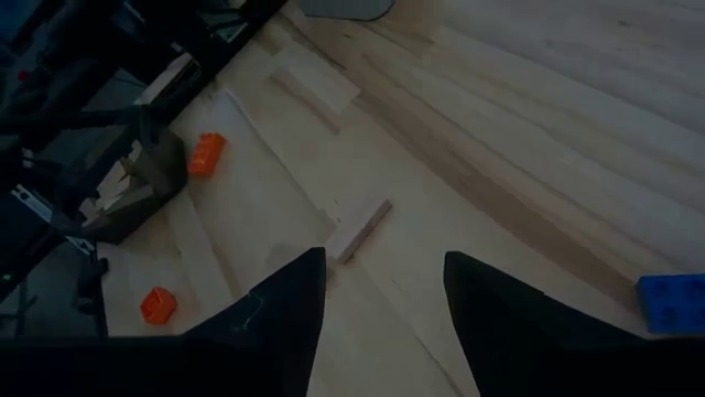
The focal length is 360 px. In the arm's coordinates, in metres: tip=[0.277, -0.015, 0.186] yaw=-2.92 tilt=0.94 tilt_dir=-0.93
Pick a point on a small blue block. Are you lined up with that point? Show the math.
Small blue block: at (672, 293)
Going straight down, the gripper lands at: (502, 331)
Gap right in the picture ≈ 0.104 m
Gap up in the picture ≈ 0.014 m
Picture right, in the arm's axes = (cos(yaw), sin(yaw)) = (cos(-2.92), sin(-2.92)) = (-0.976, -0.220)
Picture up, in the arm's axes = (-sin(yaw), cos(yaw)) = (0.220, -0.976)
Move = gap right * picture right + gap up * picture up = 0.104 * (-0.976, -0.220) + 0.014 * (0.220, -0.976) = (-0.098, -0.037) m
Goal = tip + move = (0.277, -0.015) + (-0.098, -0.037) = (0.179, -0.052) m
Distance to move = sqrt((-0.098)^2 + (-0.037)^2) = 0.105 m
Lined up (within 0.02 m)? 0.105 >= 0.02, so no
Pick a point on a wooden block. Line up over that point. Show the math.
Wooden block: at (348, 236)
Going straight down, the gripper lands at: (502, 331)
Gap right in the picture ≈ -0.124 m
Gap up in the picture ≈ 0.094 m
Picture right, in the arm's axes = (cos(yaw), sin(yaw)) = (cos(-2.92), sin(-2.92)) = (-0.976, -0.220)
Picture up, in the arm's axes = (-sin(yaw), cos(yaw)) = (0.220, -0.976)
Move = gap right * picture right + gap up * picture up = -0.124 * (-0.976, -0.220) + 0.094 * (0.220, -0.976) = (0.142, -0.064) m
Goal = tip + move = (0.277, -0.015) + (0.142, -0.064) = (0.419, -0.079) m
Distance to move = sqrt(0.142^2 + (-0.064)^2) = 0.156 m
Lined up before the move (within 0.02 m)? 0.156 >= 0.02, so no
